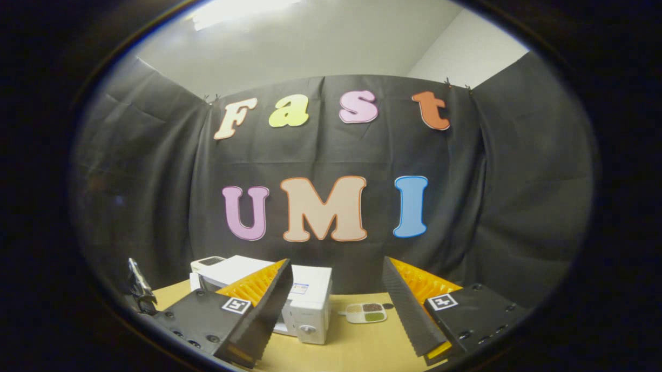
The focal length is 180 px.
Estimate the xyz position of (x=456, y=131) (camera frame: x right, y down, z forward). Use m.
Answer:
(0.629, -0.316, 0.668)

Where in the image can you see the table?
(357, 346)

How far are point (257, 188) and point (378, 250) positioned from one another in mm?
632

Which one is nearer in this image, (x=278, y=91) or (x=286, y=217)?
(x=286, y=217)

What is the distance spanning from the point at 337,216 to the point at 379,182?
24.0cm

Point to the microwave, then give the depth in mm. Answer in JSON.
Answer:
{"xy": [310, 300], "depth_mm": 331}

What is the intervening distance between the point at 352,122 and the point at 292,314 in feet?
2.780

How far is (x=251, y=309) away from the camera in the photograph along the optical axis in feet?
0.204

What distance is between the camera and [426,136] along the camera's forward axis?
2.290 feet

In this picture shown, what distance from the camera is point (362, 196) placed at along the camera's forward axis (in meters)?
0.705

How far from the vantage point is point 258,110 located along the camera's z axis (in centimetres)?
86.4

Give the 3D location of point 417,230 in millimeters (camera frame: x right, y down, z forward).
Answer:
(371, 220, 662)

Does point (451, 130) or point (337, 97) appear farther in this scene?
point (337, 97)

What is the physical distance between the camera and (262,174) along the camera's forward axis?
78.0 centimetres

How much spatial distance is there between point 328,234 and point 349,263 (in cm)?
17.3

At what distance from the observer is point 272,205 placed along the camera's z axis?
74.6cm

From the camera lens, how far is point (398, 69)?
72.05 inches

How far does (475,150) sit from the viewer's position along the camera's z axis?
631 mm
